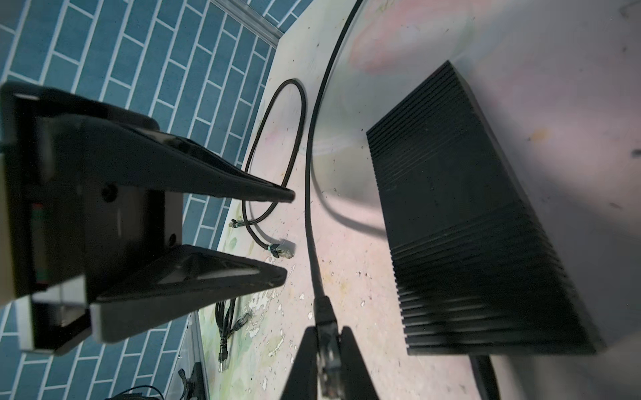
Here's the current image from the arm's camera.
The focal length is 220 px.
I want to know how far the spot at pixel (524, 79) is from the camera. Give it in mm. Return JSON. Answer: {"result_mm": 122}
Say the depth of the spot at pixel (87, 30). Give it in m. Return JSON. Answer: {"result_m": 0.45}
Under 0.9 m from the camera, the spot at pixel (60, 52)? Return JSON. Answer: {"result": true}
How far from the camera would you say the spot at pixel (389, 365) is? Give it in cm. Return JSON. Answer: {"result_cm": 14}
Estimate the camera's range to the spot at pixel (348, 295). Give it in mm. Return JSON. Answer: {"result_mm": 186}
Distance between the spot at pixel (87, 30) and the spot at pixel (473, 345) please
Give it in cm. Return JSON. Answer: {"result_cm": 75}
